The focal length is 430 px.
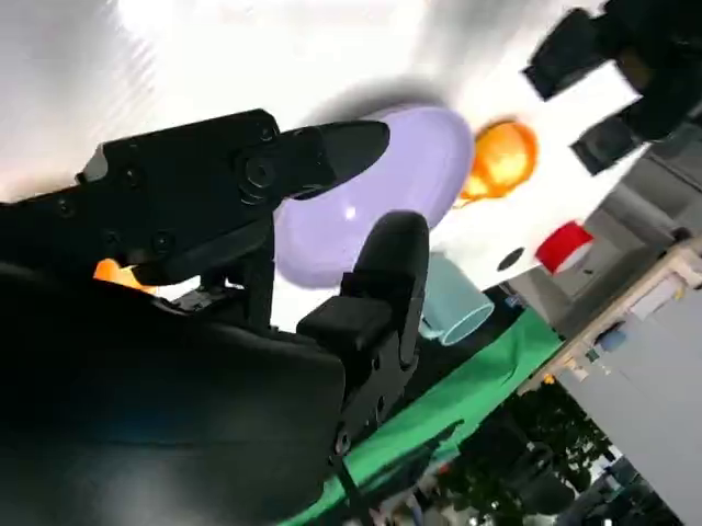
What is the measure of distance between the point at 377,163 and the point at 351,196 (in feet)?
0.115

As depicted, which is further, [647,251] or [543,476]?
[543,476]

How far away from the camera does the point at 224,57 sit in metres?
0.218

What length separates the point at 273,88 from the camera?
0.806 feet

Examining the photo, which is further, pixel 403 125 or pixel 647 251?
pixel 647 251

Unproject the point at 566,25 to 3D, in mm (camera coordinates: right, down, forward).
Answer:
(123, -138, 243)

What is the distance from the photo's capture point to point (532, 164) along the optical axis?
1.374 ft

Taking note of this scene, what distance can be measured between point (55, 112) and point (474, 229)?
0.470 meters

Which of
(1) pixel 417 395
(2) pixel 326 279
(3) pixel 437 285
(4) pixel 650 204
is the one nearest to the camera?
(2) pixel 326 279

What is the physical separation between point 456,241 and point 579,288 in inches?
67.74

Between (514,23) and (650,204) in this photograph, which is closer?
(514,23)

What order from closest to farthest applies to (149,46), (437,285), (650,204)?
(149,46) < (437,285) < (650,204)

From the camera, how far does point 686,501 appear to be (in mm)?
2280

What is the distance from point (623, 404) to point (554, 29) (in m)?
2.672

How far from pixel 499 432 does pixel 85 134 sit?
8.425ft

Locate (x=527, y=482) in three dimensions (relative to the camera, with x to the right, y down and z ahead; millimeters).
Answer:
(945, 1162, 2290)

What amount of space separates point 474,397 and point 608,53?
957 mm

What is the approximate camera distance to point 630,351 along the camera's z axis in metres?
2.179

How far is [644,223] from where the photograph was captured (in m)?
1.735

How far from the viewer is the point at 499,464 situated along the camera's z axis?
2336mm

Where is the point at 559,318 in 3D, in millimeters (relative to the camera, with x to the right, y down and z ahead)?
(1042, 256, 2138)

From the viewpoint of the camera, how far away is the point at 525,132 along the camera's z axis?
15.81 inches

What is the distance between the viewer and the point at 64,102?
0.635ft
